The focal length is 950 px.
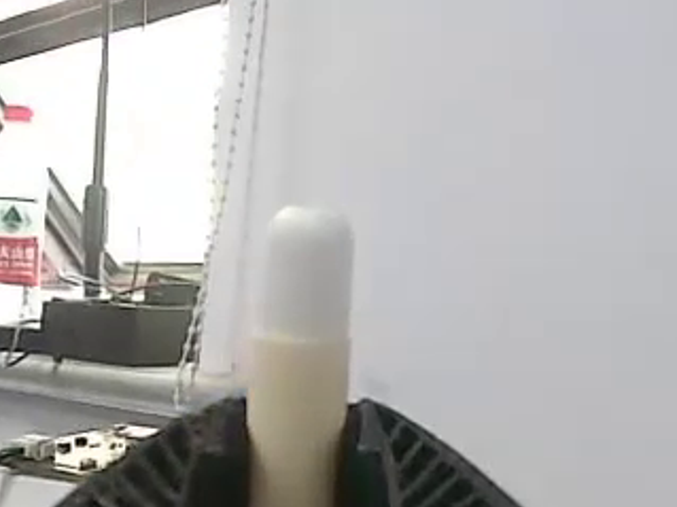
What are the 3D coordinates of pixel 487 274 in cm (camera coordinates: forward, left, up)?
(57.8, -9.0, -1.3)

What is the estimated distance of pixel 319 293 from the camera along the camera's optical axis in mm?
120

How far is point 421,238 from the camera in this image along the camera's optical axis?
617mm

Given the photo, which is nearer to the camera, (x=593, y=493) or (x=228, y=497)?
(x=228, y=497)

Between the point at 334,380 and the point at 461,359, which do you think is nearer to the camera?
the point at 334,380

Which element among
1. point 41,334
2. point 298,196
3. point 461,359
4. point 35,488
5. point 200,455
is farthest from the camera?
point 41,334

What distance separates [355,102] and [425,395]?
216 mm

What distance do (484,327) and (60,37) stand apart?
3.329 ft

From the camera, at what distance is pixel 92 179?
3.724ft

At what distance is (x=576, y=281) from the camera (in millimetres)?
539

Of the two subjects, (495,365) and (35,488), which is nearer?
(35,488)

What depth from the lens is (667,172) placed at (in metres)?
0.513

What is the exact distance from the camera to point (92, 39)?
1325 mm

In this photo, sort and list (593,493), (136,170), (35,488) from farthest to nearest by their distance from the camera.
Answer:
(136,170)
(593,493)
(35,488)

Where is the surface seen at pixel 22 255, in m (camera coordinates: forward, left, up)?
(1.041, 0.340, -0.002)

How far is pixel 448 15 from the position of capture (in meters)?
0.634

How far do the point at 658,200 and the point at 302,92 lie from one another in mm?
297

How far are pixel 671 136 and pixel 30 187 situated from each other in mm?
749

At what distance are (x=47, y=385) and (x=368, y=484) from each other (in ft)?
2.522

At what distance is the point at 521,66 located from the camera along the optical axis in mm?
589

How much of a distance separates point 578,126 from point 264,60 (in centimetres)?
28.7

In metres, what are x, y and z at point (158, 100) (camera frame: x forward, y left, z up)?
(1.209, 0.227, 0.193)

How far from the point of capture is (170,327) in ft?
2.642
